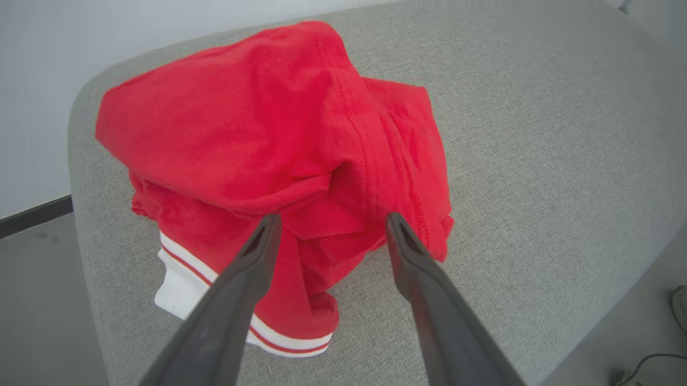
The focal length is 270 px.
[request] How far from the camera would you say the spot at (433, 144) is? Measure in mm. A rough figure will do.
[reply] 169 mm.
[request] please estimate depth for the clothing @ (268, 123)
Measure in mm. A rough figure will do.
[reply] 123 mm.
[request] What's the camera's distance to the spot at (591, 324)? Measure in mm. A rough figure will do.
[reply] 210 mm.
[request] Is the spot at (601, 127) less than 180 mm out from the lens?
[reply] No.
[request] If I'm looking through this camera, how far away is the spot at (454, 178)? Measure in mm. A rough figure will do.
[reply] 244 mm.
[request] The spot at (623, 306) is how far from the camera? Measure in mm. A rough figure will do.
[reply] 224 mm.
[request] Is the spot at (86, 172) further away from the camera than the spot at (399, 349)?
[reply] Yes.
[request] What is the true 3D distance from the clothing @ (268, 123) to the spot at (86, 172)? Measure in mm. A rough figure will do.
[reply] 220 mm.
